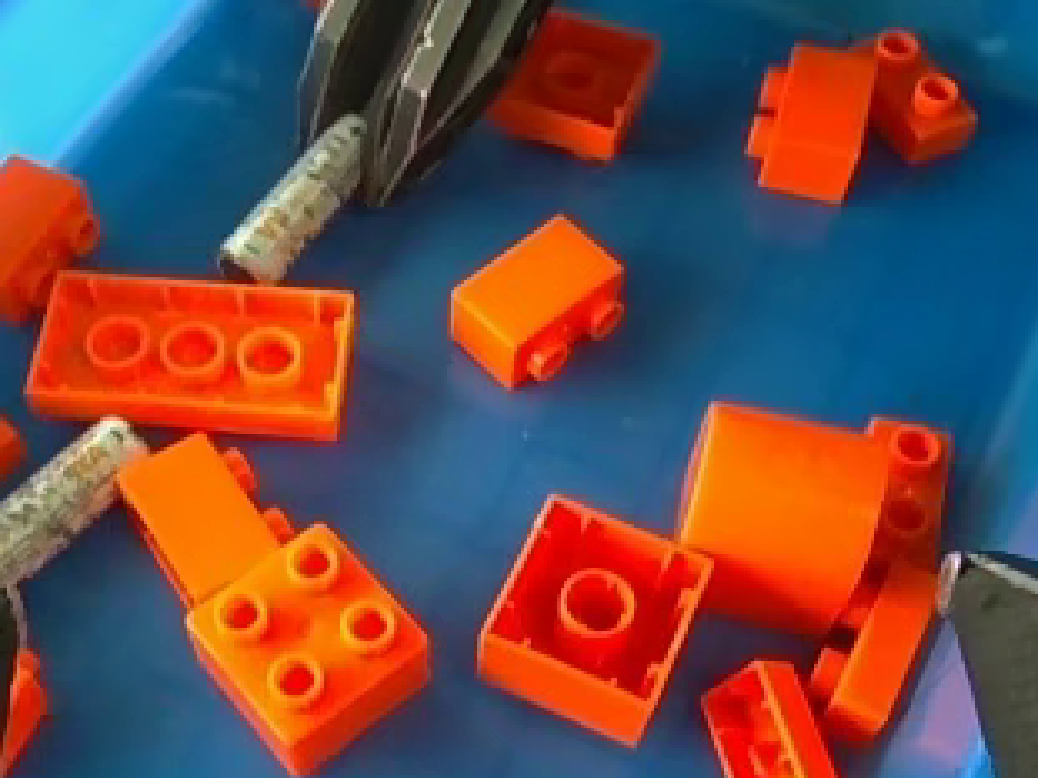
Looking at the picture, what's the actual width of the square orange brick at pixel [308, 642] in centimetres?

3.1

